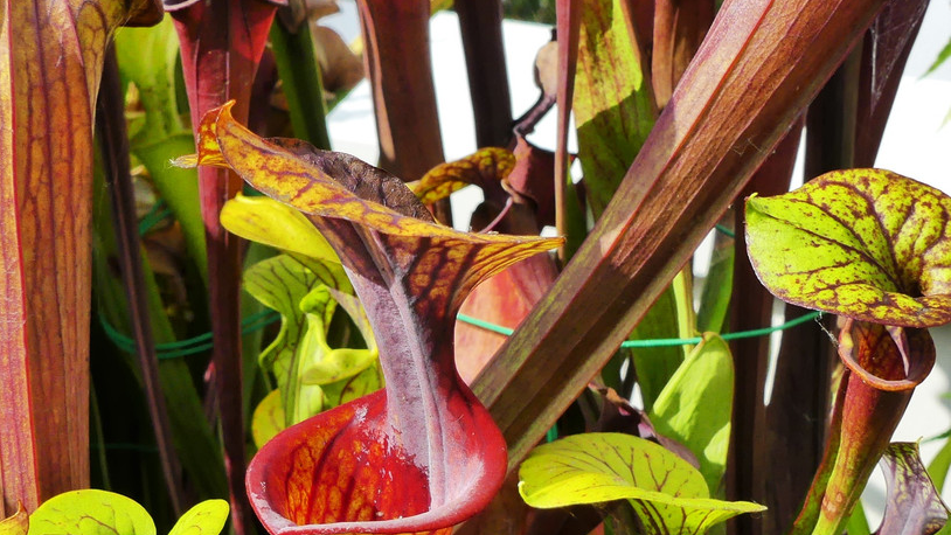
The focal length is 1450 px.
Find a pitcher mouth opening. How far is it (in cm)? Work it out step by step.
Position in the image: (368, 477)
Edges: (247, 481), (506, 470)
Apparent span = sqrt((506 - 247)^2 + (481 - 470)^2) = 259 px
True span ≈ 7.5 cm
Distance = focal length * true span / apparent span = 1450 * 7.5 / 259 = 42.0 cm
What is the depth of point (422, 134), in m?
0.549
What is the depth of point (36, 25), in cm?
39.8
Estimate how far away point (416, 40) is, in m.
0.521
